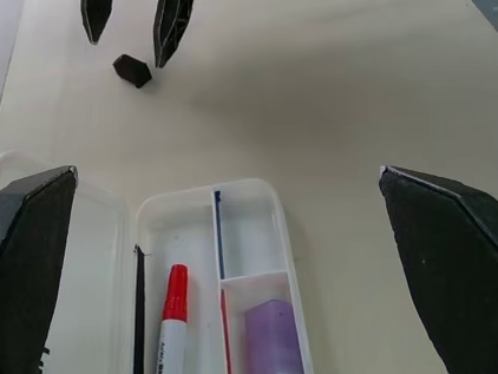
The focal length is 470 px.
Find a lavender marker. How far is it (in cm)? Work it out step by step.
Location: (270, 352)
Opposite edges: (245, 366), (301, 359)
Size in the image = √((301 − 245)² + (366 − 359)²) = 56 px
Real size ≈ 2.8 cm
Distance from the camera = focal length × real size ÷ size in the image = 470 × 2.8 ÷ 56 = 23.5 cm
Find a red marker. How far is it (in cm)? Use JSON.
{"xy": [171, 333], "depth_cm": 23.9}
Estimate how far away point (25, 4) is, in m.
0.527
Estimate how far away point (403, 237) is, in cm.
9.3
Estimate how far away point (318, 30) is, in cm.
36.4
